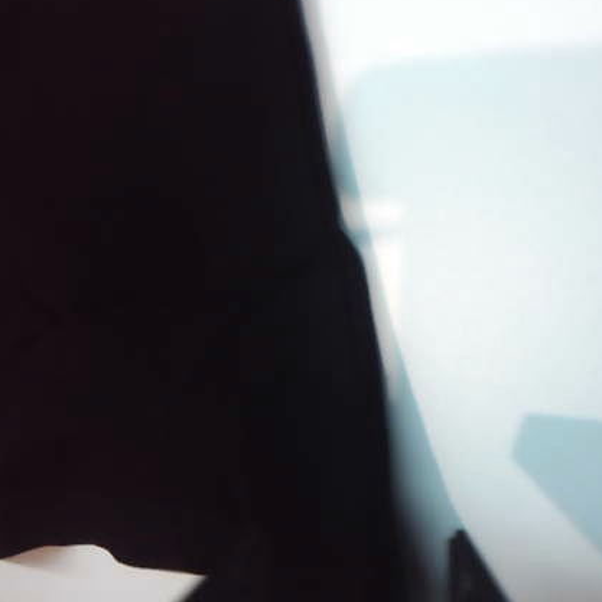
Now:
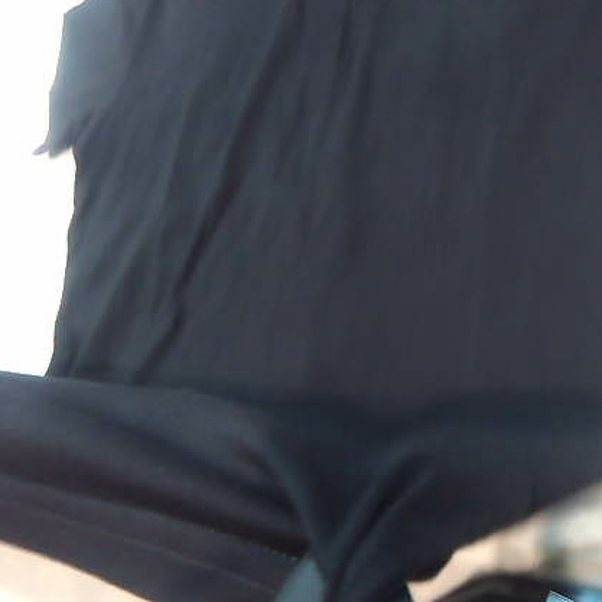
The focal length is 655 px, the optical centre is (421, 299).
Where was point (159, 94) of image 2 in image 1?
out of view
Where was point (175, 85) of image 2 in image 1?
out of view
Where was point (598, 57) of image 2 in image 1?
out of view
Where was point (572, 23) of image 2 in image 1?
out of view
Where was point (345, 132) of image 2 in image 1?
out of view
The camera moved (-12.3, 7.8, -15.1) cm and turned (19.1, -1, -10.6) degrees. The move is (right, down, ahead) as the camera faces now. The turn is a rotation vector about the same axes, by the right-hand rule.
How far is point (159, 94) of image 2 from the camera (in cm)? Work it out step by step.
In image 1: out of view, so can't triangulate
Estimated depth: about 50.5 cm
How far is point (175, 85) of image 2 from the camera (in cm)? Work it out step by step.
In image 1: out of view, so can't triangulate
Estimated depth: about 49.8 cm
